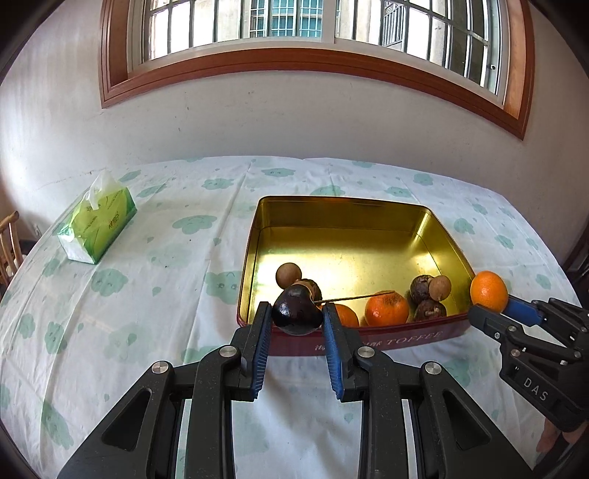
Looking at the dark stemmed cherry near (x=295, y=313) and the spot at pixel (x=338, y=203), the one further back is the spot at pixel (x=338, y=203).
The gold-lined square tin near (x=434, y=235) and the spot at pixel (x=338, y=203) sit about 0.14 m from each other.
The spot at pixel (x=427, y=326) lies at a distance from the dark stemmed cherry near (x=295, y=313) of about 0.12 m.
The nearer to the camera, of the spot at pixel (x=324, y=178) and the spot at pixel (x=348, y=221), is the spot at pixel (x=348, y=221).
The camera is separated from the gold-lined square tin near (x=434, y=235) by 0.27 m.
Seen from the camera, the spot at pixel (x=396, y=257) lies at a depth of 0.28 m.
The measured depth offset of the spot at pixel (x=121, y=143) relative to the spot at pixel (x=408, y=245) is 0.27 m.
